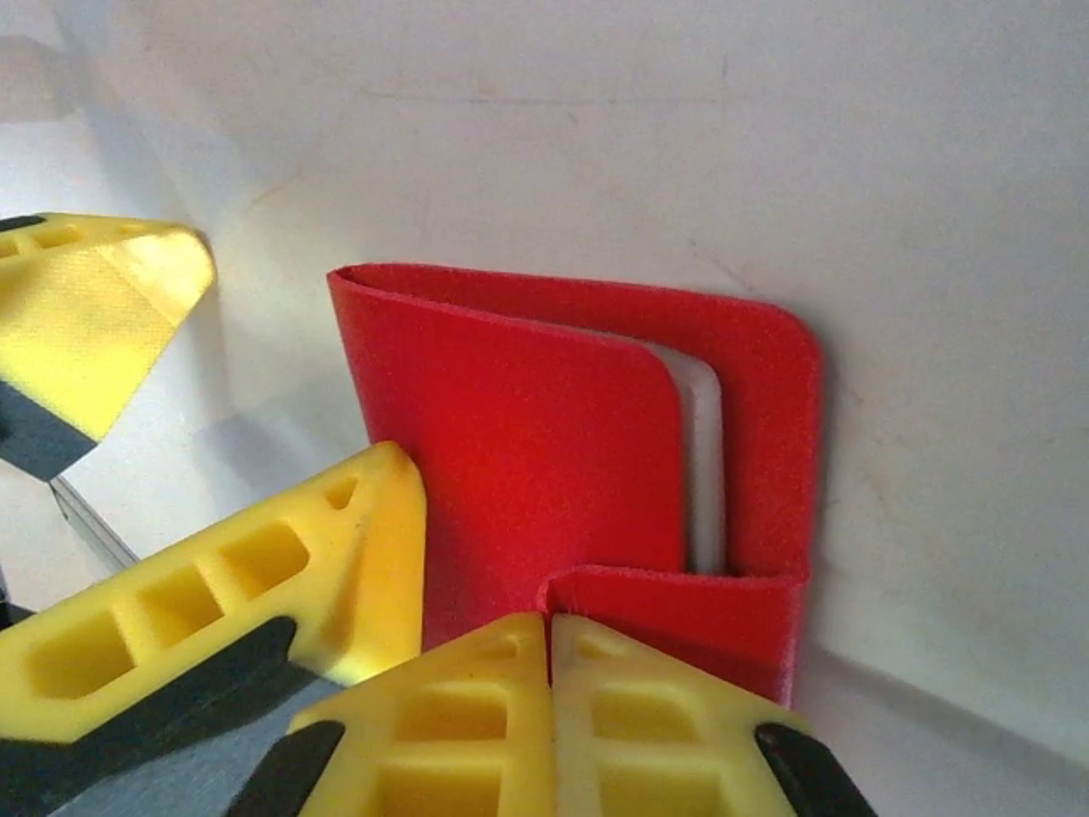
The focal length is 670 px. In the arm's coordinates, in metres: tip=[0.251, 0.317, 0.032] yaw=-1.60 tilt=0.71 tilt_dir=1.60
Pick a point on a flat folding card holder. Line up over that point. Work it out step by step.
Flat folding card holder: at (562, 426)
Spot straight below the gripper: (635, 570)
Gap right in the image ~ -0.007 m
Gap up in the image ~ 0.029 m
Image right, in the arm's axes = (cos(yaw), sin(yaw)) = (cos(-1.60), sin(-1.60)) = (-0.029, -1.000)
Image up, in the arm's axes = (-sin(yaw), cos(yaw)) = (1.000, -0.029)
Move = gap right * image right + gap up * image up = -0.007 * (-0.029, -1.000) + 0.029 * (1.000, -0.029) = (0.029, 0.006) m
Goal = tip + move = (0.251, 0.317) + (0.029, 0.006) = (0.280, 0.323) m
Distance to move = sqrt(0.029**2 + 0.006**2) = 0.030 m
Lined up before the move (within 0.02 m)? 0.030 >= 0.02, so no
